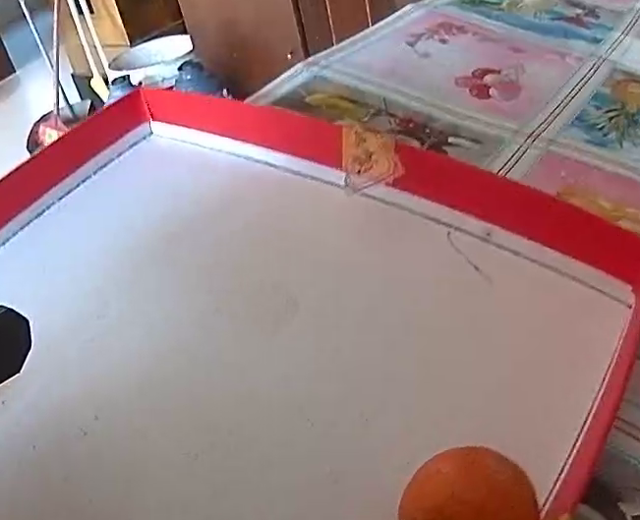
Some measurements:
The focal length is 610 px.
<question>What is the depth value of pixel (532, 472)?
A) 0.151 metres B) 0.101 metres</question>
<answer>A</answer>
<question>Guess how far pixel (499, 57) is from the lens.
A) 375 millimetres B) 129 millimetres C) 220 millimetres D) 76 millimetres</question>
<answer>A</answer>
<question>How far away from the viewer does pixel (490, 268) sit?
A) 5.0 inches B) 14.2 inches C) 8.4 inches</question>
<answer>C</answer>
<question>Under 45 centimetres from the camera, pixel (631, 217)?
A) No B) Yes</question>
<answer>B</answer>
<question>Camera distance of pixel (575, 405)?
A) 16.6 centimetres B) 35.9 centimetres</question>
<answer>A</answer>
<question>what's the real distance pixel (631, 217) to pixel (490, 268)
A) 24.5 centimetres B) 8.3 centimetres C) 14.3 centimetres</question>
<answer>B</answer>
